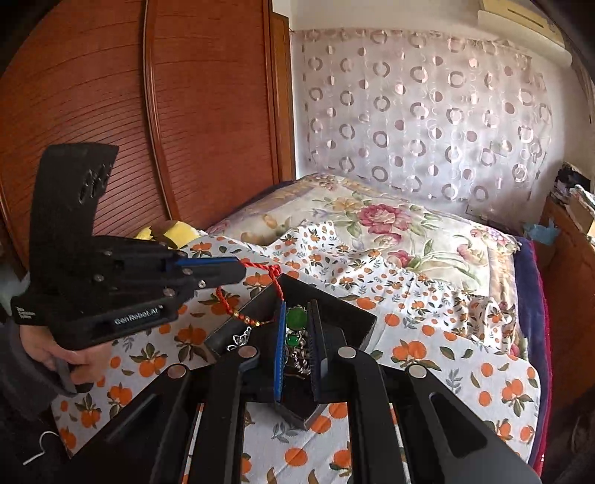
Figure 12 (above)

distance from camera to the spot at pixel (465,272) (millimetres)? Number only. 698
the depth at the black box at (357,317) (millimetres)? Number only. 227
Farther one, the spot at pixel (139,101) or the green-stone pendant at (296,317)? spot at pixel (139,101)
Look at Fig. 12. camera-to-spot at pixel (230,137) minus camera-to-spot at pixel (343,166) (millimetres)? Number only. -1064
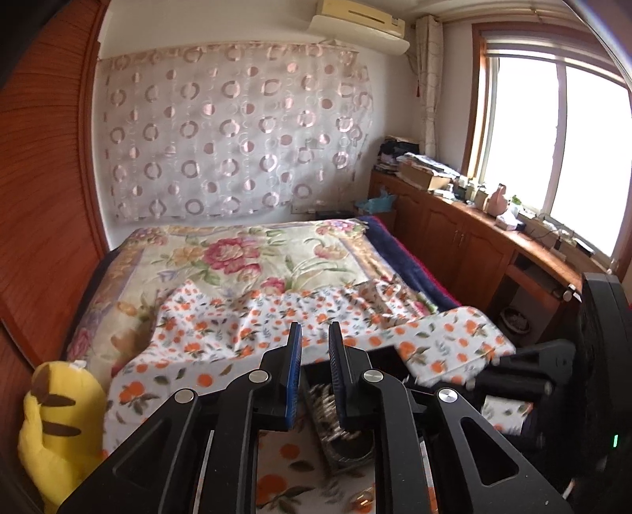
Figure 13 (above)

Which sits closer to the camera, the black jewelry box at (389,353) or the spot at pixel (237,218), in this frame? black jewelry box at (389,353)
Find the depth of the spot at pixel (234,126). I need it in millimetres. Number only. 1560
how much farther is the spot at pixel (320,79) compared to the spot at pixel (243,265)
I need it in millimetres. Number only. 535
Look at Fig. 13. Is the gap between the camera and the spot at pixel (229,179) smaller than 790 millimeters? No
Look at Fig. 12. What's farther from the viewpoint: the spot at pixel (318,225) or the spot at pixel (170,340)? spot at pixel (318,225)
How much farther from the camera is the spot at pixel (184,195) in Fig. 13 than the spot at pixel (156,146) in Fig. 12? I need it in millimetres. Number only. 1004
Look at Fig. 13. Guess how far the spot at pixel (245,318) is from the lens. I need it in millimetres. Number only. 704
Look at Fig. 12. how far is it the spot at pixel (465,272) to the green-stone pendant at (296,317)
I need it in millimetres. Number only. 865
